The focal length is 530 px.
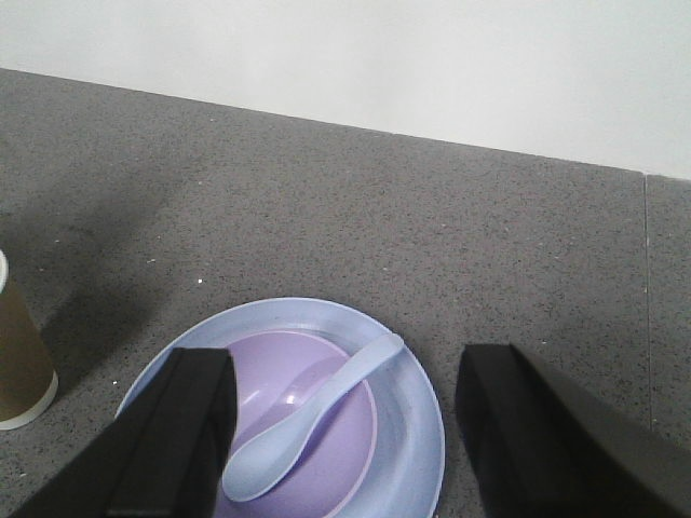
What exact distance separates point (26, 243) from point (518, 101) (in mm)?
529

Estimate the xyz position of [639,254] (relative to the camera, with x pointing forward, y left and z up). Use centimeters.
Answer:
(49.4, -27.0, -1.2)

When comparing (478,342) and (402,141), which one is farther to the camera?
(402,141)

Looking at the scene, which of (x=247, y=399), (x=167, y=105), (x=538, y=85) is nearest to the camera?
(x=247, y=399)

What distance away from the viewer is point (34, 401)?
1.305ft

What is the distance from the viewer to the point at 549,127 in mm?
581

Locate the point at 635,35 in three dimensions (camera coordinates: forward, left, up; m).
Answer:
(0.493, -0.266, 0.189)

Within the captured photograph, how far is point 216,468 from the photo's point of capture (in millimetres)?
97

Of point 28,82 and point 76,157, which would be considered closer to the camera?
point 76,157

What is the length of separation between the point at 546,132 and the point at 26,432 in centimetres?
55.7

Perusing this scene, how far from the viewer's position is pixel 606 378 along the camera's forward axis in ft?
1.332

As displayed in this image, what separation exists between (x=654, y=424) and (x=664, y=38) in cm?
33.9

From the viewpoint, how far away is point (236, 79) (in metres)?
0.684

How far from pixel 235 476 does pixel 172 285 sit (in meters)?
0.200

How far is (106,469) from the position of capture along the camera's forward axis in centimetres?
7.6

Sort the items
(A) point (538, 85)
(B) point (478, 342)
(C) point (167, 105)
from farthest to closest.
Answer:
(C) point (167, 105), (A) point (538, 85), (B) point (478, 342)

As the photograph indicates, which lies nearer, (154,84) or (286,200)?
(286,200)

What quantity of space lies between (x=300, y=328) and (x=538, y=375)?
13.67 inches

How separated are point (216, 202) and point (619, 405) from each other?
0.417 metres

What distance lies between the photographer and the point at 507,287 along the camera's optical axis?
473 mm

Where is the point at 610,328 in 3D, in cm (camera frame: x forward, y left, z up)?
(43.8, -21.6, -7.1)

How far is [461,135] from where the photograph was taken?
24.55 inches

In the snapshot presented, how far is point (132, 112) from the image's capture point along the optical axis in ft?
2.352
